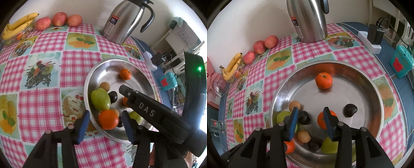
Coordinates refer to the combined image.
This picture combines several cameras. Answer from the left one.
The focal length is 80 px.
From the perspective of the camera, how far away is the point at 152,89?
0.786ft

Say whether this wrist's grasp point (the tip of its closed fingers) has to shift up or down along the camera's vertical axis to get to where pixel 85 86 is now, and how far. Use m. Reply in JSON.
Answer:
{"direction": "up", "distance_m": 0.043}

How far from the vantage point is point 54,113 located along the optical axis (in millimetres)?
137

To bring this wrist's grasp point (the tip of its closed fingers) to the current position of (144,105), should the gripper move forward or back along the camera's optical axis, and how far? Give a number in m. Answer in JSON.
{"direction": "back", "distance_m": 0.060}

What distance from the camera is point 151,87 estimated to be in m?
0.242

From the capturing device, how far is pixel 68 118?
0.482 ft

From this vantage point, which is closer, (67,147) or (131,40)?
(67,147)

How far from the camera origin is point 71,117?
15.0 centimetres

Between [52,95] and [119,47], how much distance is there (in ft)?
1.021

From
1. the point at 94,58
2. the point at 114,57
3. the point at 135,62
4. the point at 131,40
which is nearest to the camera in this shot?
the point at 94,58

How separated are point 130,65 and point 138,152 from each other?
24.3cm

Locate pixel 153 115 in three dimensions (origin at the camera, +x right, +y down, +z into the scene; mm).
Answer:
(44, 22, 59)

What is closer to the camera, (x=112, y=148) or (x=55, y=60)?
(x=112, y=148)

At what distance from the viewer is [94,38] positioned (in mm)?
265

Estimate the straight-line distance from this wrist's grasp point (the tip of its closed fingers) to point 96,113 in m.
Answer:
0.040

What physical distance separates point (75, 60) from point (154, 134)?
9.08 inches

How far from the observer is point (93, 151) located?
13.7cm

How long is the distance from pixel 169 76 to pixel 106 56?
30.7cm

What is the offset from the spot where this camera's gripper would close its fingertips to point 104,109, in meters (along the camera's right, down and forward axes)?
(-0.002, 0.003, 0.028)

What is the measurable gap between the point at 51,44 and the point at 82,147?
0.998ft

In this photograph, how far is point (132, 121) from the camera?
0.087m

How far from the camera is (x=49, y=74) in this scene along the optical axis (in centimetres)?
15.9

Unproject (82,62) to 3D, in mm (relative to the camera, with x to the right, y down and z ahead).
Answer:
(-63, -77, 205)

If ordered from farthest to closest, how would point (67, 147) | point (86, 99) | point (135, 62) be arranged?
point (135, 62)
point (86, 99)
point (67, 147)

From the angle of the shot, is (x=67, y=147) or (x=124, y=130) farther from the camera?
(x=124, y=130)

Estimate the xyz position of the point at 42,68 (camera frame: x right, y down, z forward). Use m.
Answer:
(-0.165, -0.058, 0.154)

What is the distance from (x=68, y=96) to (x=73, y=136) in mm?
115
